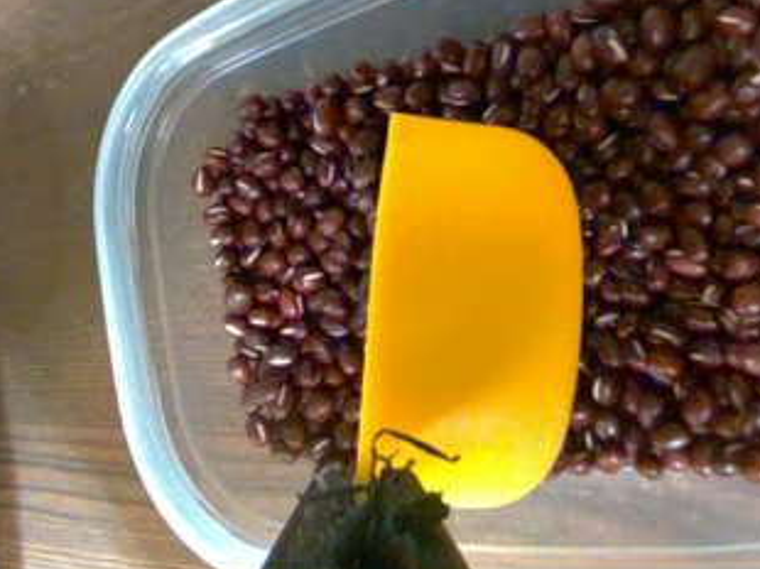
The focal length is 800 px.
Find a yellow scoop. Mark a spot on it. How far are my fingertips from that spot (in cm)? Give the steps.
Where the fingertips would meet: pixel (373, 507), depth ≈ 9.5 cm
Yellow scoop: pixel (476, 248), depth ≈ 12.0 cm
Ahead = object depth - fingertip depth = 12.0 - 9.5 = 2.5 cm
Right of the fingertips ≈ 1.5 cm
Down from the fingertips ≈ -3.0 cm
Total distance = √(ahead² + right² + down²) = √(2.5² + 1.5² + (-3.0)²) = 4.2 cm
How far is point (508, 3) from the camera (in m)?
0.150
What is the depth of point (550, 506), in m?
0.158
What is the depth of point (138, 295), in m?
0.179
